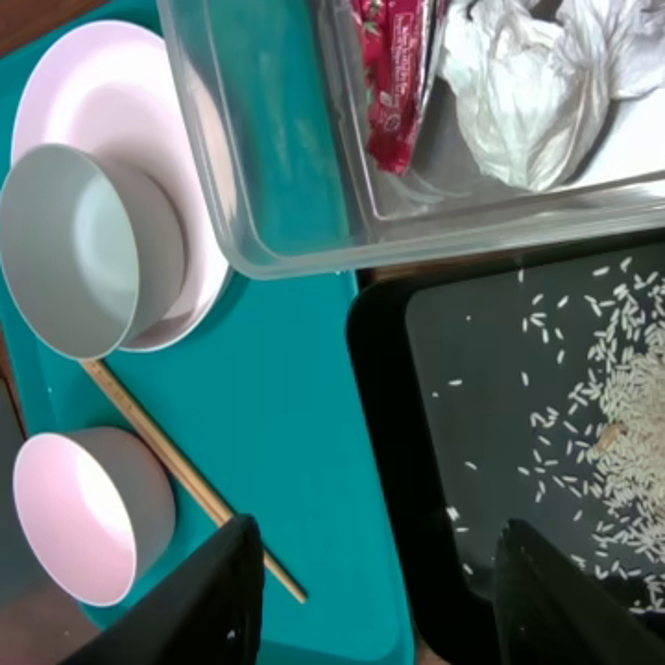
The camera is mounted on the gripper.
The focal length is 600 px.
<question>Q: how far are the fingertips from the teal tray at pixel x=246, y=390? (Unit: centimetres)</question>
<answer>The teal tray at pixel x=246, y=390 is 27.3 cm away.</answer>
<question>Q: how far are the fingertips from the black tray at pixel x=420, y=322? (Unit: centimetres)</question>
<answer>The black tray at pixel x=420, y=322 is 20.4 cm away.</answer>
<question>Q: how far are the fingertips from the wooden chopstick at pixel x=172, y=460? (Unit: centimetres)</question>
<answer>The wooden chopstick at pixel x=172, y=460 is 32.6 cm away.</answer>
<question>Q: how far are the fingertips from the plate at pixel x=98, y=102? (Unit: centimetres)</question>
<answer>The plate at pixel x=98, y=102 is 35.8 cm away.</answer>
